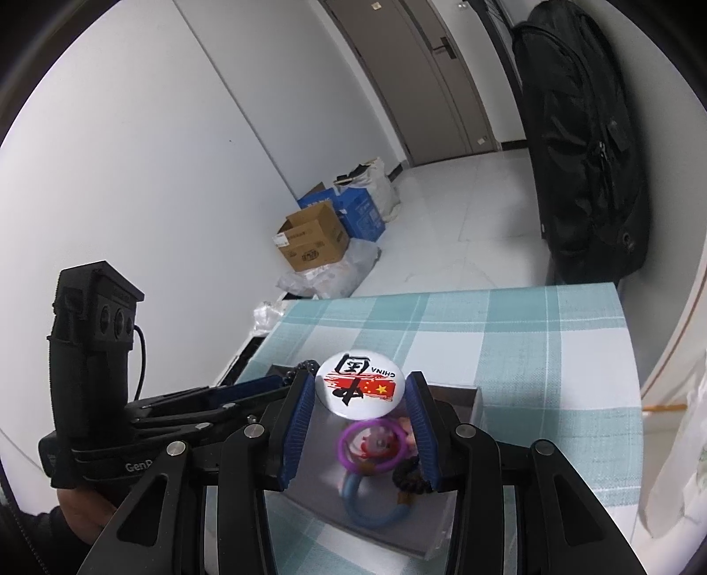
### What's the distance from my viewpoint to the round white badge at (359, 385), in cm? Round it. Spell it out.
Twelve centimetres.

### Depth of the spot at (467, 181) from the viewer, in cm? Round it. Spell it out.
One hundred fifty-eight centimetres.

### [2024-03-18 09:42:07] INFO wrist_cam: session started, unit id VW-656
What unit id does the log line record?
VW-656

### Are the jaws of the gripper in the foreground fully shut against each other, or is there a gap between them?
There is a gap between the jaws, so the gripper is partly open.

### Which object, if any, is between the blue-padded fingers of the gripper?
A round white badge with red and black markings is between the gripper's fingers.

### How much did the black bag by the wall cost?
I can't tell what the black bag cost from the photo.

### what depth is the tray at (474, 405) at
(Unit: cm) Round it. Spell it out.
Thirteen centimetres.

